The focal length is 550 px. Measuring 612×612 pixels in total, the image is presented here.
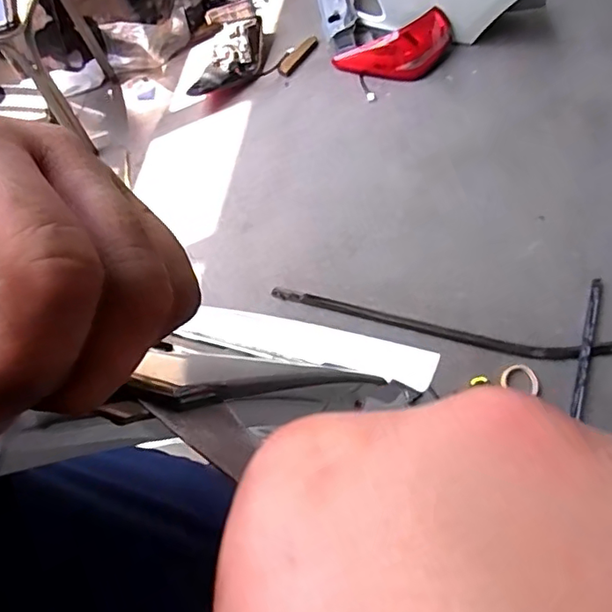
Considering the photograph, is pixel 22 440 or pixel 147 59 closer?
pixel 22 440

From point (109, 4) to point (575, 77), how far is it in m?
1.541

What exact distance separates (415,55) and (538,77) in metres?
0.448

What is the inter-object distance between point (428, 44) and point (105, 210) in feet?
6.042

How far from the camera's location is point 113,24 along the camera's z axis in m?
1.713

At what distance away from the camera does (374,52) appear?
1738 mm

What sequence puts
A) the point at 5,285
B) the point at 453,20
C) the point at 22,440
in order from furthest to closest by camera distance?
the point at 453,20
the point at 22,440
the point at 5,285

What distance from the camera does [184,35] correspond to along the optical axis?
1.819 meters

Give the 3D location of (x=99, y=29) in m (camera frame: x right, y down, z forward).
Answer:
(-0.651, -0.874, 1.708)

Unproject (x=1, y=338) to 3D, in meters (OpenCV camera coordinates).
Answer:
(-0.060, 0.006, 0.108)

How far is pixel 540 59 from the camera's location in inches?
69.44

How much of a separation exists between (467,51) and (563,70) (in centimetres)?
36.1

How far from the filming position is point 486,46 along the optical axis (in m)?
1.750

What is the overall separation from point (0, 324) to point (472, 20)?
1.880 meters

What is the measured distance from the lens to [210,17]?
1763mm

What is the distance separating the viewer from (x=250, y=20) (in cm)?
174.6

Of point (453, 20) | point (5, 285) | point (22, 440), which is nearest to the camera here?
point (5, 285)

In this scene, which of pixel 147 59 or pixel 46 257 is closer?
pixel 46 257

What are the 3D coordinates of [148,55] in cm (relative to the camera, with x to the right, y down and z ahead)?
(-52.1, -82.6, 178.9)

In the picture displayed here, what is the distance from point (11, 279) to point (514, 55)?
1956mm

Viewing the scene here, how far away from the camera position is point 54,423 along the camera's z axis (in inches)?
7.36

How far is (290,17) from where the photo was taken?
72.56 inches
